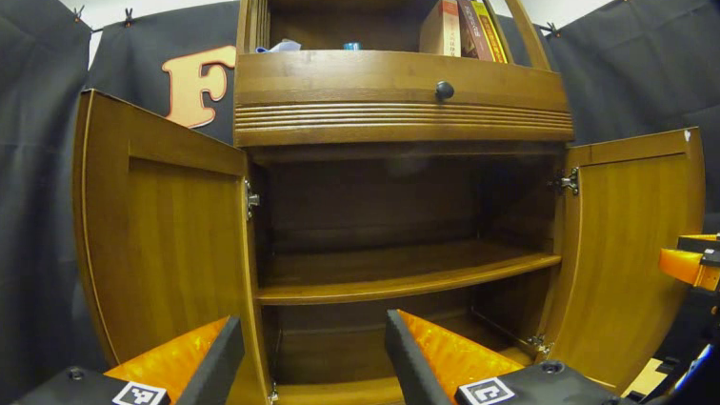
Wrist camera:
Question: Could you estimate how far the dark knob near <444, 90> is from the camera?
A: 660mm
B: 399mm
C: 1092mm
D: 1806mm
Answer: B

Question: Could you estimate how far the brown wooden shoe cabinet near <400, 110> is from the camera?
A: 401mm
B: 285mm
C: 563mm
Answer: A

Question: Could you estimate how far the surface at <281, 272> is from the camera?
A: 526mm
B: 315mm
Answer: A

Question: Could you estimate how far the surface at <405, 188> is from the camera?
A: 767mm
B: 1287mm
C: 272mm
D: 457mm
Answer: A

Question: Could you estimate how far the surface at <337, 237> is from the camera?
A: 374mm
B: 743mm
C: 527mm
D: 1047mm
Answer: B

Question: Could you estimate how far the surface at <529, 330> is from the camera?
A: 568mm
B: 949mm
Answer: A

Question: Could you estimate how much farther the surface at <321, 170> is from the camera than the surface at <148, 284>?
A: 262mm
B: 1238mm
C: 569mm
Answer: C

